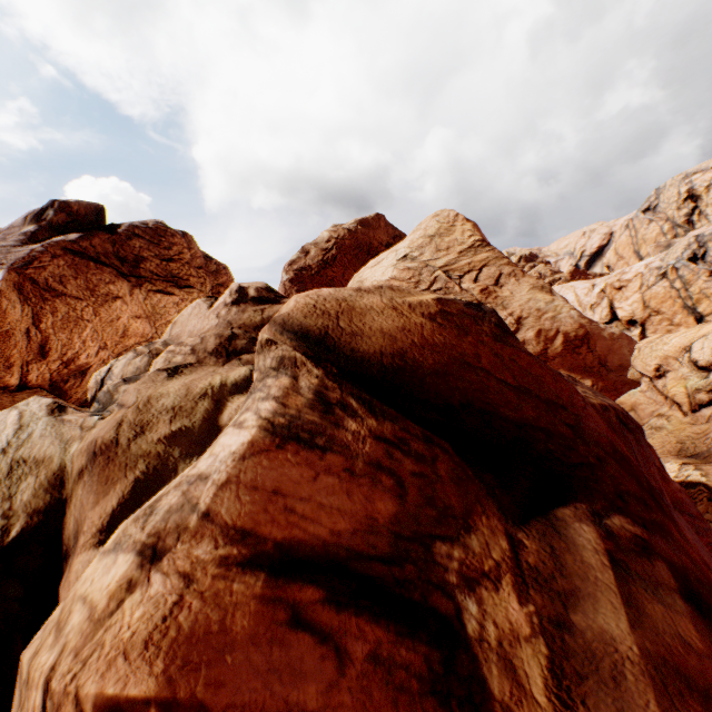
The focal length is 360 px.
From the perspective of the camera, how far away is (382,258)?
136 ft

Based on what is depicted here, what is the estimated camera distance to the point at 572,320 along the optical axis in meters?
29.4

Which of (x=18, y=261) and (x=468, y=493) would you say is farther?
(x=18, y=261)

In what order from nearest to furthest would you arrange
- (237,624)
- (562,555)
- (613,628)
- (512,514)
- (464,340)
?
(237,624), (613,628), (562,555), (512,514), (464,340)

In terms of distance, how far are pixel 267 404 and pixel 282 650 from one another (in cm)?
263

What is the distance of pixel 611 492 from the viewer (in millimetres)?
5266

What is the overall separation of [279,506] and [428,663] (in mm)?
2130

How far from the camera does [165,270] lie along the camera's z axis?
2859 cm

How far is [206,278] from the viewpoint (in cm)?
3284

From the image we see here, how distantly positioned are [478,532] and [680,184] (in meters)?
103

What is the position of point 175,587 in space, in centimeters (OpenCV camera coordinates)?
(-144, 185, 284)

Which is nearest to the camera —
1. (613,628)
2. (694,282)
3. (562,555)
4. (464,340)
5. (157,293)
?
(613,628)

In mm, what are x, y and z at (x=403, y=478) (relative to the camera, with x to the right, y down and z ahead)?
(630, 1639, 4746)

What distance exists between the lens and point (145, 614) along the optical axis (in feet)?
8.64

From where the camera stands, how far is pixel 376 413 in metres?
5.15

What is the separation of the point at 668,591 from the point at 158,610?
5.37 m

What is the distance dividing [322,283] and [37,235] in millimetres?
34981

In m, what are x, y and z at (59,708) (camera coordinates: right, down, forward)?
(-1.88, 2.24, 2.26)

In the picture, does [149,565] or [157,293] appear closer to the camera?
[149,565]

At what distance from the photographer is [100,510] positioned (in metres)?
5.36

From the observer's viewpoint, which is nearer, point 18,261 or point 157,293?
point 18,261

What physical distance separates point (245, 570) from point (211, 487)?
0.89m

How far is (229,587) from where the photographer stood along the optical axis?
304 cm
